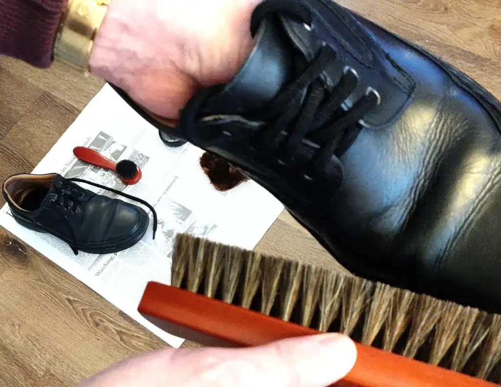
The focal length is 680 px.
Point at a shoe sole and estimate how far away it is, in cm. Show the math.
Location: (87, 248)
Edge pixels: (15, 221), (142, 238)
Apparent span = √((142 − 15)² + (238 − 221)²) = 128 px
Real span ≈ 25.7 cm
Depth = focal length × real span / apparent span = 680 × 25.7 / 128 = 136.5 cm
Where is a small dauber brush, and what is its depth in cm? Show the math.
Location: (105, 163)
Edge pixels: (73, 149), (141, 177)
Apparent span = √((141 − 73)² + (177 − 149)²) = 74 px
Real span ≈ 15.2 cm
Depth = focal length × real span / apparent span = 680 × 15.2 / 74 = 139.7 cm
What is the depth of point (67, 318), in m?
1.361
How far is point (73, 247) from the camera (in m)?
1.371
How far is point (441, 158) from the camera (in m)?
1.013
